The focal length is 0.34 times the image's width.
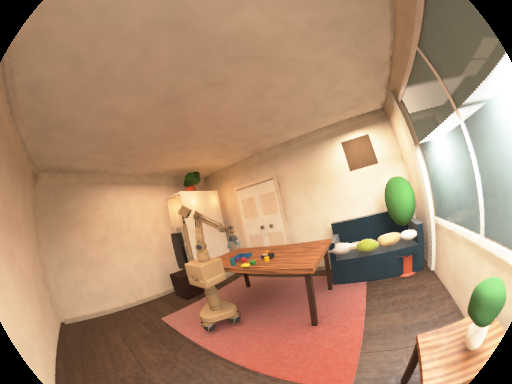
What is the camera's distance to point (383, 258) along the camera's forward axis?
5.899 ft

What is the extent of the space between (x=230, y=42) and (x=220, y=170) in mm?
3571

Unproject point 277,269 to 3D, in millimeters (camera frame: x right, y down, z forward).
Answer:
(211, 762, 1575)

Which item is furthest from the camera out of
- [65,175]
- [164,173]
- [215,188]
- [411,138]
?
[215,188]

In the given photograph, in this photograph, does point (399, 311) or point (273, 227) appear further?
point (273, 227)

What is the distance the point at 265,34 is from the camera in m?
0.94

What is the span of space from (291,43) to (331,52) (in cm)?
43.8

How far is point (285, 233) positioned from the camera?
131.55 inches

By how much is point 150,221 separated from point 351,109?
4.42m

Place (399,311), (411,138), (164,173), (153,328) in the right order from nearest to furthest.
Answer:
(399,311), (411,138), (153,328), (164,173)

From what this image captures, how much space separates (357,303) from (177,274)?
3023mm

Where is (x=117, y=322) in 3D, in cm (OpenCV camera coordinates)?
(-219.5, 206.8, 153.2)

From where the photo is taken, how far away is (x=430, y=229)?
1.33 m

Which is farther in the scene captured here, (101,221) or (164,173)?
(164,173)

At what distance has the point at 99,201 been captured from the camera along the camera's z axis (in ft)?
7.63

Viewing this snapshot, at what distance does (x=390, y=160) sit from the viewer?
2294 millimetres

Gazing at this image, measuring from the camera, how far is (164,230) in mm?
3420

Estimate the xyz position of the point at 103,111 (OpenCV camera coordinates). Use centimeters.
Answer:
(-158.2, -83.5, 115.5)

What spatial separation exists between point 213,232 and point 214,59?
10.882 feet

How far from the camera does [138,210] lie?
9.890 feet

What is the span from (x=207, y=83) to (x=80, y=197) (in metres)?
3.03

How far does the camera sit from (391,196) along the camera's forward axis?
1.78 meters

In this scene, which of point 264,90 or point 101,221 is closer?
point 264,90
